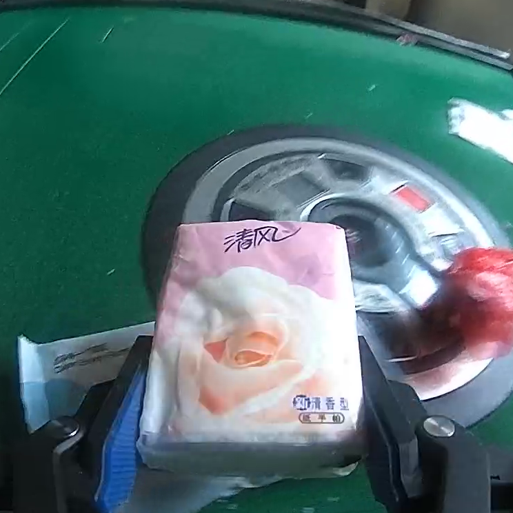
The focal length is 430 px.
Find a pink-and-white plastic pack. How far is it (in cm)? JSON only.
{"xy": [254, 389], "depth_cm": 9.7}
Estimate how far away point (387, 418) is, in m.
0.08
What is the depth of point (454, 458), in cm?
6.7
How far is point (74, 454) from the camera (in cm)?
7.2
